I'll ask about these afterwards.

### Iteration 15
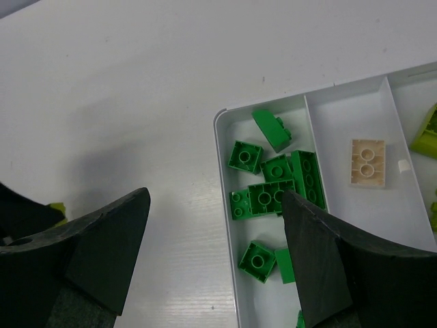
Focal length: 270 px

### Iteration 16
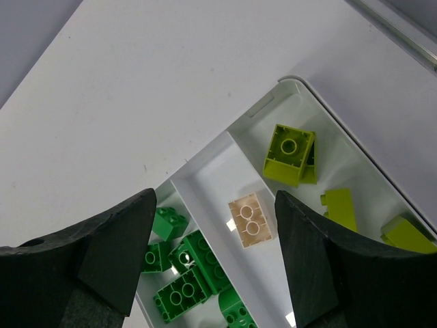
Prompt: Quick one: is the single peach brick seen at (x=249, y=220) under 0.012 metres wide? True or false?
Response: False

